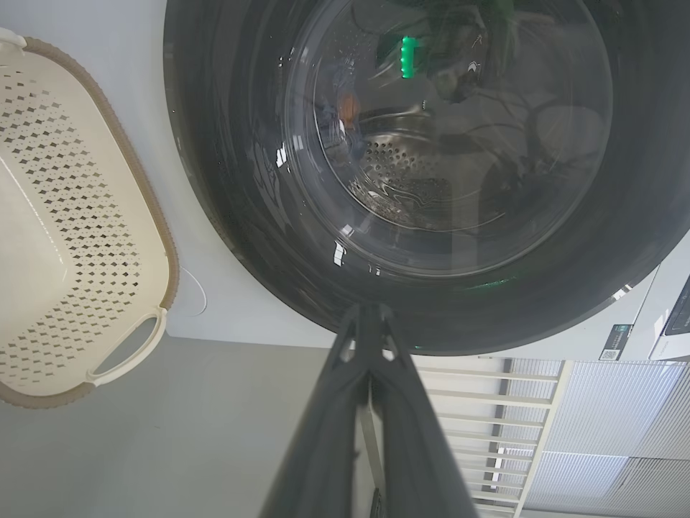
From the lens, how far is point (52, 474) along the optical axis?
0.414 m

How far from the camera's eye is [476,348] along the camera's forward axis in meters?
0.375

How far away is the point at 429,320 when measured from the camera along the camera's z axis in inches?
14.88

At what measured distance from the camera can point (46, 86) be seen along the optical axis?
32.1cm

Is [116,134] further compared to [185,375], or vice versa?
[185,375]

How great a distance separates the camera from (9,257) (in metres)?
0.390

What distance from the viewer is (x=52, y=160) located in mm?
379

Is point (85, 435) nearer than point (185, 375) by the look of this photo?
Yes

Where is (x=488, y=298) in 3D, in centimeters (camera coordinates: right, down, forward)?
(15.0, 4.2, 35.6)

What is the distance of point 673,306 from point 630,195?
0.194m

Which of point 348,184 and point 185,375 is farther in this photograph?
point 185,375

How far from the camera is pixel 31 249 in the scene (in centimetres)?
41.1

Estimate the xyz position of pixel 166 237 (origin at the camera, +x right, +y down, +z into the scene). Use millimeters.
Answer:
(-204, -25, 421)

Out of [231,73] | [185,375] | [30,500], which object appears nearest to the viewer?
[231,73]

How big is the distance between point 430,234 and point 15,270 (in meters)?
0.449

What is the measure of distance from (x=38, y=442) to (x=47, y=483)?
52mm

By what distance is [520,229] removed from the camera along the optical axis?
1.065 ft

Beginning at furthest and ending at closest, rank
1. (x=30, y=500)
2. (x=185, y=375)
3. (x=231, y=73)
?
1. (x=185, y=375)
2. (x=30, y=500)
3. (x=231, y=73)

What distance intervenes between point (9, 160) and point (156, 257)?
0.562 ft

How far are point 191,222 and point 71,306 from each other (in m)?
0.171

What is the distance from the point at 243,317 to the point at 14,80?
0.337 metres

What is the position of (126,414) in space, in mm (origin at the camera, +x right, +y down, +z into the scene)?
(-305, 218, 515)

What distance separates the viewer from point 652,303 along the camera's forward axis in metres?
0.350
